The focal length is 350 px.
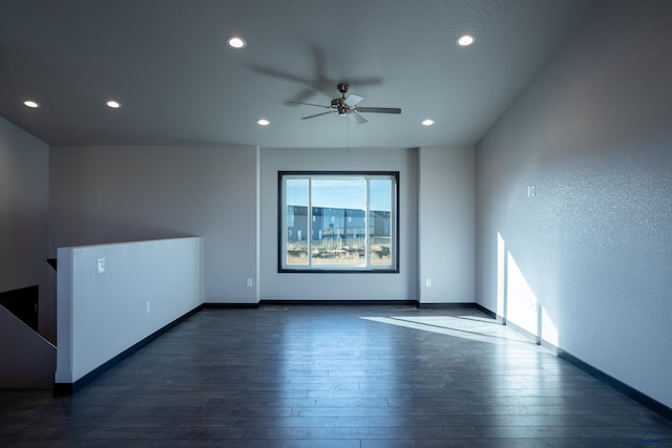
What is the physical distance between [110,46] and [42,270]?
13.1 ft

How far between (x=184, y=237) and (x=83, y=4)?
3.25 m

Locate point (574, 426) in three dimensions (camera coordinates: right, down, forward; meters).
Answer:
(1.55, 1.31, 2.27)

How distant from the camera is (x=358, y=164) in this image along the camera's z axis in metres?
5.93

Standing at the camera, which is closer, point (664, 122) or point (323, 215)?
point (664, 122)

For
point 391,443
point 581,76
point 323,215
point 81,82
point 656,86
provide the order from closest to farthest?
point 391,443 → point 656,86 → point 581,76 → point 81,82 → point 323,215

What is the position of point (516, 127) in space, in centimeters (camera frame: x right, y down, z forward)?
(227, -122, 440)

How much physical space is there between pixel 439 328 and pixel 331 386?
2162mm

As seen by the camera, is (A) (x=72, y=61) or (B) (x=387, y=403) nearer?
(B) (x=387, y=403)

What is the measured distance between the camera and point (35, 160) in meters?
5.36

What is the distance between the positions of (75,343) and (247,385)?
1389mm

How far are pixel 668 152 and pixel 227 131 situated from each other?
4.86 meters

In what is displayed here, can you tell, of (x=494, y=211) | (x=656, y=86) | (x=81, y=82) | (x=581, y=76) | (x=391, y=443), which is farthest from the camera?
(x=494, y=211)

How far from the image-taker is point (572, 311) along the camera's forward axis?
11.0ft

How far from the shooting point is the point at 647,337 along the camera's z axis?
8.26 ft

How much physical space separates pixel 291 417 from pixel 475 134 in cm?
464

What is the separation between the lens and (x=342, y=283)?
591 centimetres

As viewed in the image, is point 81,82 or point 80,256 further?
point 81,82

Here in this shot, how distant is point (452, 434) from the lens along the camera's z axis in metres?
2.18

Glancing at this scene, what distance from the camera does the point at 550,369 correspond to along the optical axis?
10.5ft

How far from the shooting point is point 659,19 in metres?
2.42

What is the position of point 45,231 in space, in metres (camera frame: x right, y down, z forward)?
(-4.60, 0.12, 5.54)

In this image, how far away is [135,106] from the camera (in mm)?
4461
